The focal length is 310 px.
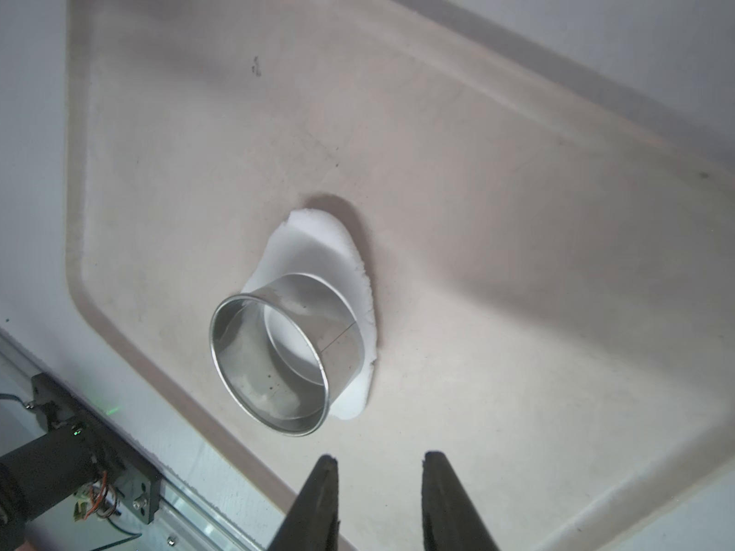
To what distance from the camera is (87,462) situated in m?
0.299

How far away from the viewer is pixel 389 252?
148 mm

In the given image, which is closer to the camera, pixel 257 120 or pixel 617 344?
pixel 617 344

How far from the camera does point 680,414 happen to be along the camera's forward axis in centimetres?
12.4

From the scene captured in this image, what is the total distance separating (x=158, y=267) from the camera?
0.686ft

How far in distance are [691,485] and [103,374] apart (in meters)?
0.404

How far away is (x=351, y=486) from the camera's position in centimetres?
19.3

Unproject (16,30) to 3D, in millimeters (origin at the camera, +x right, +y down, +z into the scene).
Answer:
(-241, -156, 203)

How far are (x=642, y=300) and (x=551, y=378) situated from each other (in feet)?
0.142

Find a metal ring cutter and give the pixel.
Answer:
(327, 306)

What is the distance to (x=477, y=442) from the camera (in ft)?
0.512

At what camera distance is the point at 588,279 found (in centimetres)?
12.4

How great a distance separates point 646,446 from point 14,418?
2.113 ft

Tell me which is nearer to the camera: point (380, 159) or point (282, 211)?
point (380, 159)

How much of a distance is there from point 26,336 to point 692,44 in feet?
1.745

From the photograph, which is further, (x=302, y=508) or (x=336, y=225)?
(x=336, y=225)

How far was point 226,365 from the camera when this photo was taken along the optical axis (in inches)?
6.40

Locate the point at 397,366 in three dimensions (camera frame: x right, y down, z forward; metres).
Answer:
(0.015, 0.045, 0.161)
